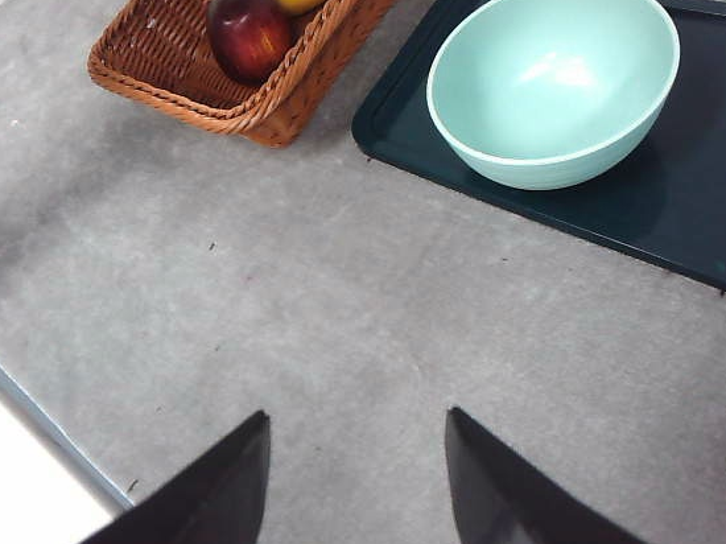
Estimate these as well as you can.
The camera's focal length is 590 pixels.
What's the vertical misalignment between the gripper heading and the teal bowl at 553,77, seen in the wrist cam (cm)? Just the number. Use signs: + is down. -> -5.9
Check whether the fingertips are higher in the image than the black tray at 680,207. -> no
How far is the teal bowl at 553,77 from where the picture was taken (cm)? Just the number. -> 36.1
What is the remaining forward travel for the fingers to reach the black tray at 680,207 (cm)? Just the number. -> 19.3
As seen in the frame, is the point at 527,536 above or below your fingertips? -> below
